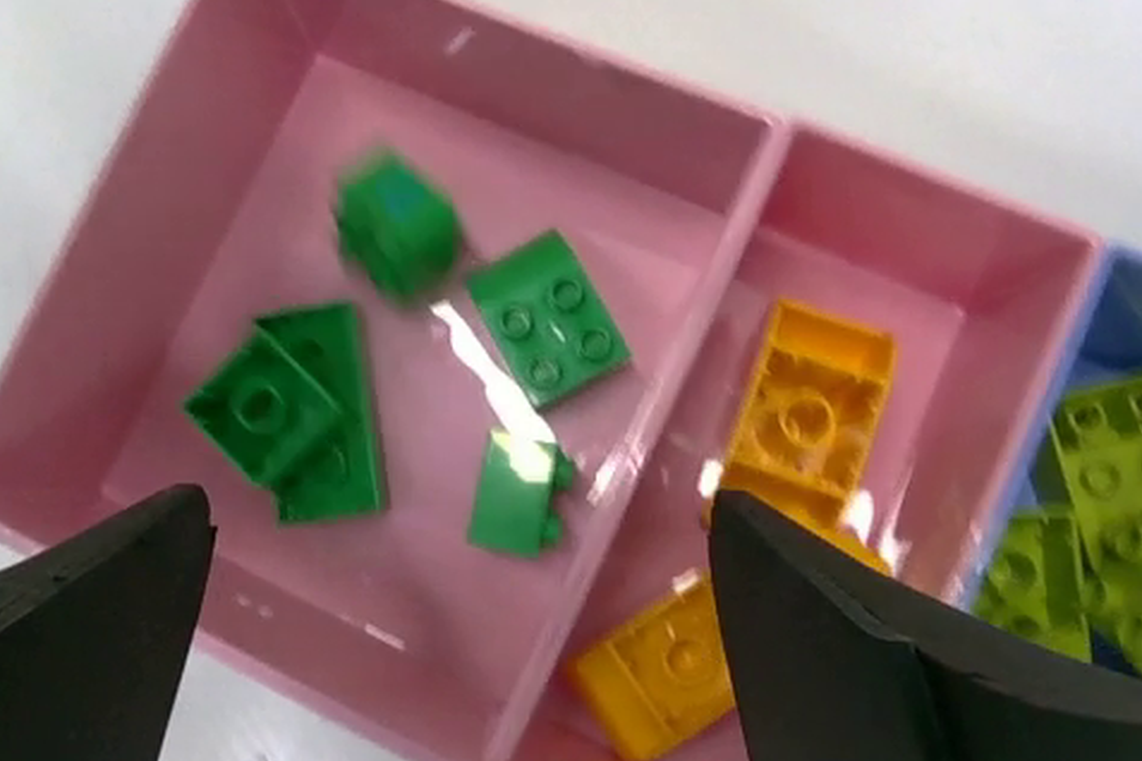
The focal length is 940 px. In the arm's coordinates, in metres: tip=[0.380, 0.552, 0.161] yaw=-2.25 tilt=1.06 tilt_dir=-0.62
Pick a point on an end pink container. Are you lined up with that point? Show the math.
End pink container: pixel (496, 120)
Going straight down, the gripper lands at: (516, 533)
Gap right in the image ~ -0.007 m
Gap up in the image ~ 0.127 m
Image right, in the arm's axes = (cos(yaw), sin(yaw)) = (cos(-2.25), sin(-2.25)) = (-0.628, -0.778)
Image up, in the arm's axes = (-sin(yaw), cos(yaw)) = (0.778, -0.628)
Move = gap right * image right + gap up * image up = -0.007 * (-0.628, -0.778) + 0.127 * (0.778, -0.628) = (0.103, -0.074) m
Target = tip + move = (0.380, 0.552) + (0.103, -0.074) = (0.483, 0.478) m
Length of the move = sqrt(0.103**2 + (-0.074)**2) = 0.127 m
Lined up (within 0.02 m)? 0.127 >= 0.02, so no
